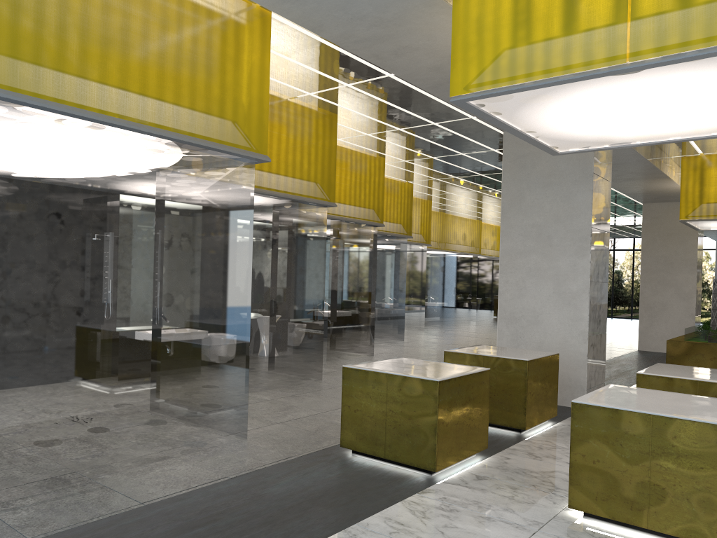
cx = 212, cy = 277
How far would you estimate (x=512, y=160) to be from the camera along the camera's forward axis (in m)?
12.0

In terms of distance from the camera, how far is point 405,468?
23.6 feet

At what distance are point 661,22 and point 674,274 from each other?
2067 cm

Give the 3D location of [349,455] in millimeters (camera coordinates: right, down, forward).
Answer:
(1737, 2283, 7685)

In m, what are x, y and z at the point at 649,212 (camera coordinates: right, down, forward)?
(15.83, -2.38, 21.68)

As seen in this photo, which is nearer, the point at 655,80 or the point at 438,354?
the point at 655,80

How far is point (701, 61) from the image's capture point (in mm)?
4918

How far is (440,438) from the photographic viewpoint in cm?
686

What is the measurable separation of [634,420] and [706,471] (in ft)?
2.01

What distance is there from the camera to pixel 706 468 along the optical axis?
5.11 metres

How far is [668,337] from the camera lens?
21233mm

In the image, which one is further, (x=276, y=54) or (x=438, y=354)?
(x=438, y=354)

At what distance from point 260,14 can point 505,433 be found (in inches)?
280

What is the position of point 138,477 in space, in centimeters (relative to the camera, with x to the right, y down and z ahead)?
(-84, 220, 661)

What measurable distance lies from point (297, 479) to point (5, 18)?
5.61 m

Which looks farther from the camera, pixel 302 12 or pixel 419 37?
pixel 419 37

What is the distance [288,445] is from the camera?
8035 mm

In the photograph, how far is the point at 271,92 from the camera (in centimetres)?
1163

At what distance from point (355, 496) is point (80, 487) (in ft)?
9.46

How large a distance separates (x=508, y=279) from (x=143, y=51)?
8.95 meters

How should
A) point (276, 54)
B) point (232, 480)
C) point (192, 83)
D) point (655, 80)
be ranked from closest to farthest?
point (655, 80) → point (232, 480) → point (192, 83) → point (276, 54)

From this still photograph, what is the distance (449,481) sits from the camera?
6.80 metres

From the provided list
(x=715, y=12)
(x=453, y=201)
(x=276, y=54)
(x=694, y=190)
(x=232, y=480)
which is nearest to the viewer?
(x=715, y=12)
